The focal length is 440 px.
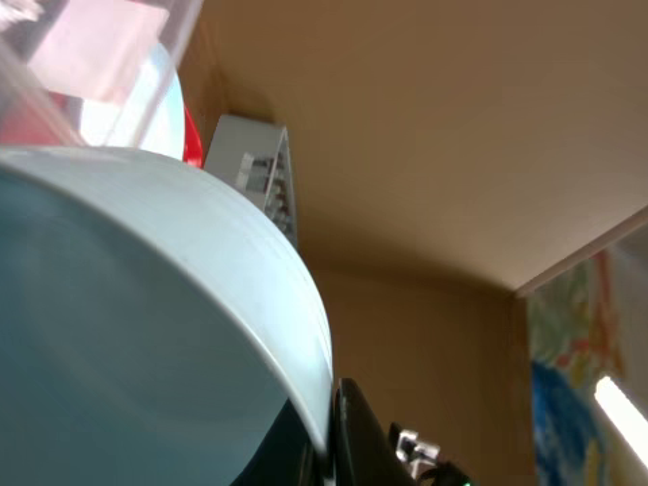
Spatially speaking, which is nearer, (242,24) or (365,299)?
(242,24)

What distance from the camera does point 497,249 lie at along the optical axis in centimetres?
94.8

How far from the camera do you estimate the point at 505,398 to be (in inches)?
43.18

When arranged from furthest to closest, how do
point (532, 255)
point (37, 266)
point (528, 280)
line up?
1. point (528, 280)
2. point (532, 255)
3. point (37, 266)

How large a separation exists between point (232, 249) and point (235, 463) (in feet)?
0.275

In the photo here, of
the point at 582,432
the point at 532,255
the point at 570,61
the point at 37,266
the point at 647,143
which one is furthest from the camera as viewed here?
the point at 582,432

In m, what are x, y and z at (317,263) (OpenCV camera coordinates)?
(-0.016, 0.058, 1.204)

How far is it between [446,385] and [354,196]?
0.585 meters

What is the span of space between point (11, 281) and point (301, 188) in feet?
2.491

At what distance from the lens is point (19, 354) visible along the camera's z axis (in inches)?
5.21

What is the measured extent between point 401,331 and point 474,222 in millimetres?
432

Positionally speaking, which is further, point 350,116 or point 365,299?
point 365,299

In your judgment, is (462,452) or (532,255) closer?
(532,255)

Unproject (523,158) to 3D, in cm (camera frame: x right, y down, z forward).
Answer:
(31.2, -13.2, 68.0)

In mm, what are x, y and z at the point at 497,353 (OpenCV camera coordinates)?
(458, 291, 1146)

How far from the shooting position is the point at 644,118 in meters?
0.565

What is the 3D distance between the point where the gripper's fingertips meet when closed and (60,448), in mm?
90

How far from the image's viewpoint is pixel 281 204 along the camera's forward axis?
36.52 inches

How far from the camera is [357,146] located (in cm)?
73.1

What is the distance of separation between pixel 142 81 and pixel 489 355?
3.667 feet

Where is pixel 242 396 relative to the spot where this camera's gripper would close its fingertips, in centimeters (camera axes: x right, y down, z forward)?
(-2.6, 1.4, 4.2)

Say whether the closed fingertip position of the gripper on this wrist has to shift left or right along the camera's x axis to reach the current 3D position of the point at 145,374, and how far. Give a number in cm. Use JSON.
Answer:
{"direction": "left", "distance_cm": 6.1}

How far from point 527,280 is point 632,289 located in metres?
1.498

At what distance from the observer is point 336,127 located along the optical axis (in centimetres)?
69.9

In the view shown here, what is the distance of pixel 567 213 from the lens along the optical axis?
0.793 m

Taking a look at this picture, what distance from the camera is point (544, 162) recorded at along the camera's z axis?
2.234ft

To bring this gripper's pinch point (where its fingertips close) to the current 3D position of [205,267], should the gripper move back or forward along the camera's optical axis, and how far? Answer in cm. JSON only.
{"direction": "back", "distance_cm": 2.2}
